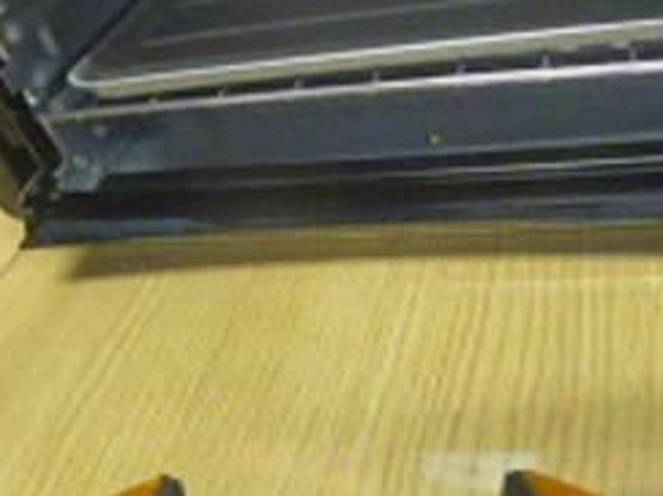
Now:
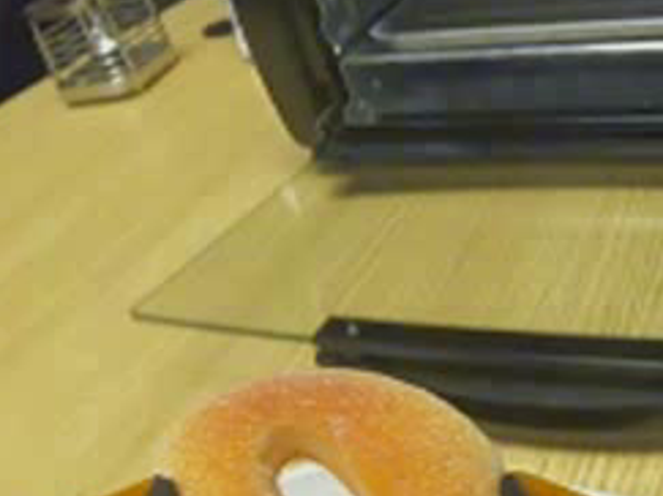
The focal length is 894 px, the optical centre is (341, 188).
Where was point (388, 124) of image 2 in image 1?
[114, 188]
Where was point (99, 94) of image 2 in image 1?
out of view
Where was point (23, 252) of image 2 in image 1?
out of view
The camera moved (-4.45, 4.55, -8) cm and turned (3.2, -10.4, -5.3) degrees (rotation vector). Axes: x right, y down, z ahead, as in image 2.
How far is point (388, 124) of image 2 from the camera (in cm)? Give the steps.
Same point in image 1: (114, 188)
Lens distortion: too large to triangulate
Estimated depth ≈ 40.7 cm
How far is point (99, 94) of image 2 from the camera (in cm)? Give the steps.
Same point in image 1: out of view, so can't triangulate
Estimated depth ≈ 65.7 cm
